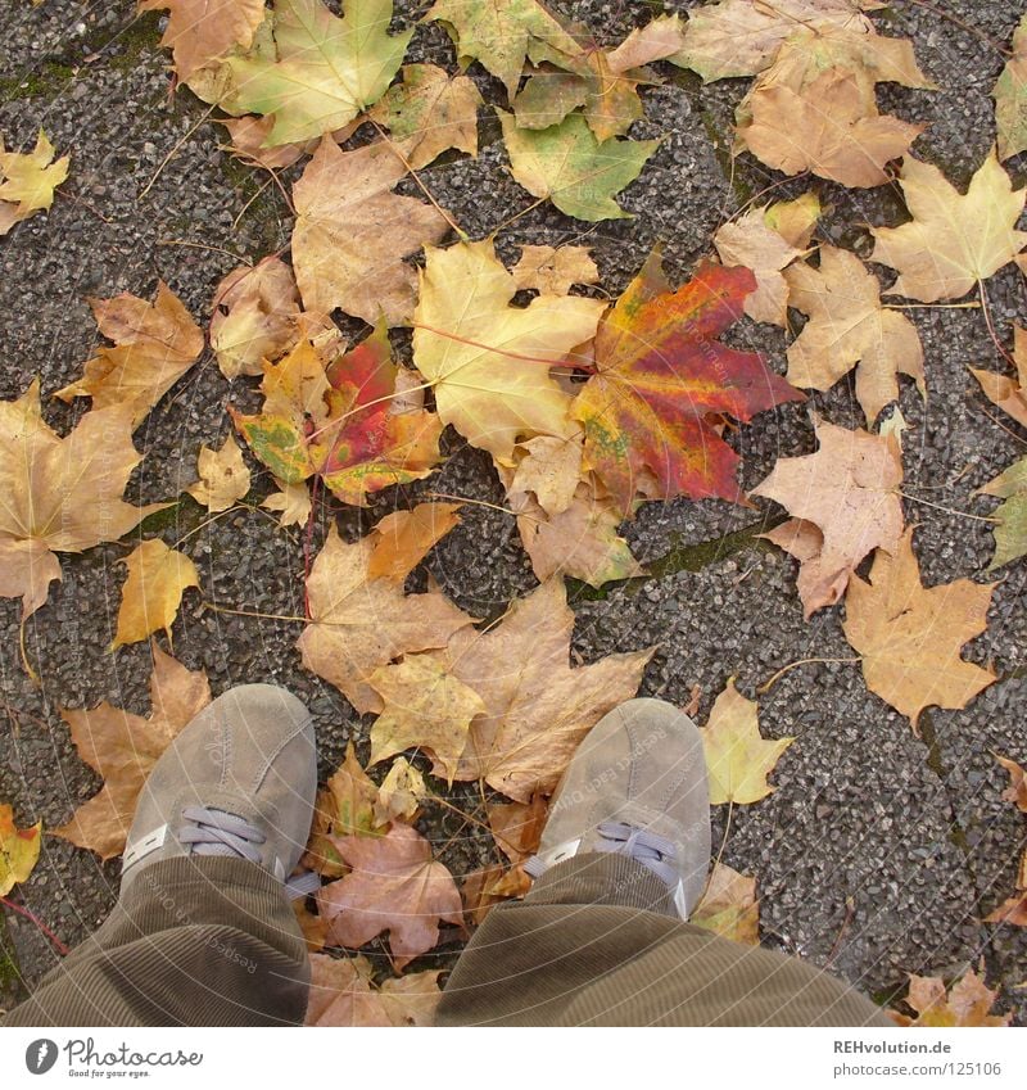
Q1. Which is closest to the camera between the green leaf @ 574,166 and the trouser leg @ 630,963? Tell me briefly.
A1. The trouser leg is closer to the camera.

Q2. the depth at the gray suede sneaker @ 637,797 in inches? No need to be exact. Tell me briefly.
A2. The gray suede sneaker @ 637,797 sits about 39 inches away.

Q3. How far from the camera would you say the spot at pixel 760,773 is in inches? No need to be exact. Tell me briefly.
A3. I'd say 40 inches.

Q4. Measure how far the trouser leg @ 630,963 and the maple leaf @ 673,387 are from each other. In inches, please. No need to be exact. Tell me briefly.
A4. ~15 inches

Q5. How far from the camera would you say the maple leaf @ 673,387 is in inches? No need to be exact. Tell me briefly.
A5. Close to 38 inches.

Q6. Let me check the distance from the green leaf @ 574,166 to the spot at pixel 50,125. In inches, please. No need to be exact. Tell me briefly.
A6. It's about 14 inches.

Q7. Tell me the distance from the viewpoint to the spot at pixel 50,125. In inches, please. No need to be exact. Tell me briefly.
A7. That's 40 inches.

